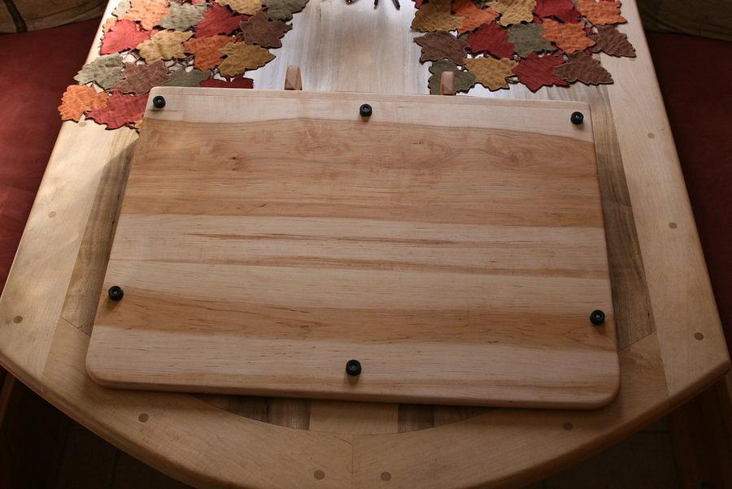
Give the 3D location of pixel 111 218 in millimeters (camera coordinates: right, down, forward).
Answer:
(-470, -48, 1387)

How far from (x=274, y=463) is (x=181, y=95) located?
0.72 metres

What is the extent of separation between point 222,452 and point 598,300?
0.63 metres

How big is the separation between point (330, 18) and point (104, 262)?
80 centimetres

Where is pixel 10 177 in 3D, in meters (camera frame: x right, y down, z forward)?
(-0.80, -0.15, 1.69)

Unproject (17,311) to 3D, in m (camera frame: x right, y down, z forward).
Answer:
(-0.59, 0.11, 1.27)

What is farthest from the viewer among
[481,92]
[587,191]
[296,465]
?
[481,92]

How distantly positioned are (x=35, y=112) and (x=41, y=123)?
0.04 metres

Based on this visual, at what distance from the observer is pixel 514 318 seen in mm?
1188

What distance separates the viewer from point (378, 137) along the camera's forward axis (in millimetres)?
1380

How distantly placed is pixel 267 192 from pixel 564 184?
20.6 inches

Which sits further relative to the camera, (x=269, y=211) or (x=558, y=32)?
(x=558, y=32)

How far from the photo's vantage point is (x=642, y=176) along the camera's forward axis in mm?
1433

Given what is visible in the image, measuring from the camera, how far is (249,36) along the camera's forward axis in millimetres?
1687

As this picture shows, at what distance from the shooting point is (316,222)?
1282 millimetres

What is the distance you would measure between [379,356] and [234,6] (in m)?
0.99

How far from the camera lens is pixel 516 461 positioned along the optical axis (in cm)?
110

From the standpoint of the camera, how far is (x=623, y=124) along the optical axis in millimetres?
1516

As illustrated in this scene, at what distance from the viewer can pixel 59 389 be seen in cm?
118

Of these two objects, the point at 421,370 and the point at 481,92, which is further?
the point at 481,92

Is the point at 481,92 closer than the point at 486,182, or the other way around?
the point at 486,182

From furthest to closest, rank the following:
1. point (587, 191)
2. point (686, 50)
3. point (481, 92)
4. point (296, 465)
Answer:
point (686, 50) → point (481, 92) → point (587, 191) → point (296, 465)

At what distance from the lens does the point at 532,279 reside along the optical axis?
1.22 m
